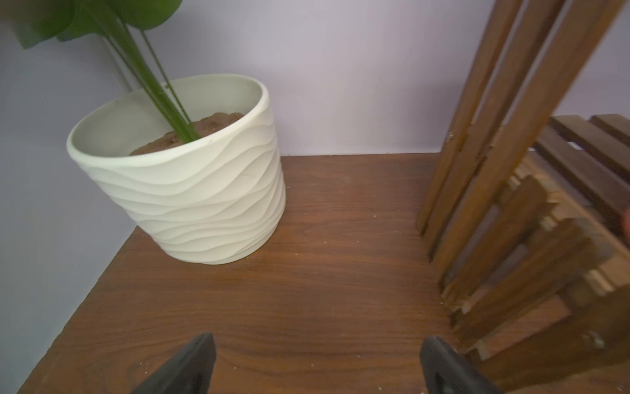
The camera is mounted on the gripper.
Does point (152, 123) sit beyond the 6 inches mark from the camera? yep
What is the depth value of the white ribbed plant pot at (191, 197)? 8.6 inches
What's the length of the vector from the rack at (512, 218) to point (250, 356)? 10.5 inches
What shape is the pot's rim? The pot's rim is round.
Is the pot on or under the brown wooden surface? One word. On
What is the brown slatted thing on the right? It is a wooden rack or stand made of slats.
